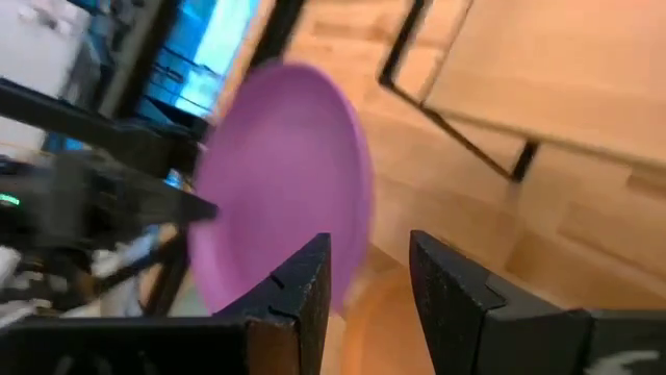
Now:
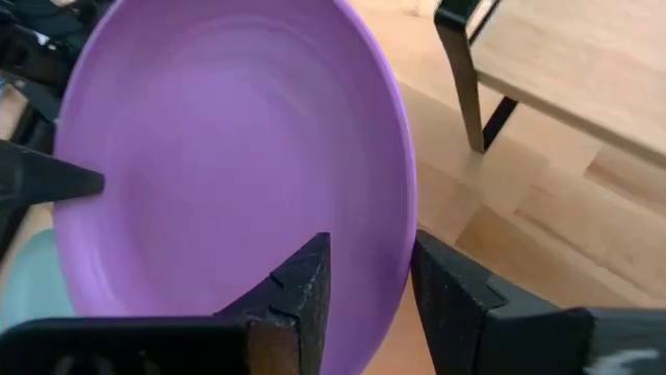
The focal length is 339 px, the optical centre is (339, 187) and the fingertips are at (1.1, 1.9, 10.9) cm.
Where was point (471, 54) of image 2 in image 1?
[424, 101]
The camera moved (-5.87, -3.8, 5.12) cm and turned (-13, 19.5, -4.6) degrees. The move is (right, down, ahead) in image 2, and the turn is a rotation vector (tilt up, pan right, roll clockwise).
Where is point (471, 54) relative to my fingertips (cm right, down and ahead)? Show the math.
In image 1: (424, 101)
Lens distortion: small
With the camera's turn undone = (424, 101) rotated by (13, -19.5, 4.6) degrees = (319, 19)
Shift in x = 319 - 471 = -152 px
Pixels from centre = 319 - 339 = -20 px
Depth = (focal length * move right - pixels from centre * move ahead) / shift = (339 * (-5.87) - (-20) * 5.12) / (-152) = (-1989.93 - (-102.4)) / (-152) = -1887.53 / (-152) = 12.4 cm
Right of the camera = (x - centre x) * depth / focal length = (471 - 339) * 12.4 / 339 = 4.8 cm
Down from the camera = (y - centre y) * depth / focal length = (54 - 187) * 12.4 / 339 = -4.9 cm
Offset = (right, down, depth) - fingertips = (4.8, -4.9, 12.4) - (1.1, 1.9, 10.9) = (3.7, -6.8, 1.5) cm
Would the fingertips close on that exact spot? no
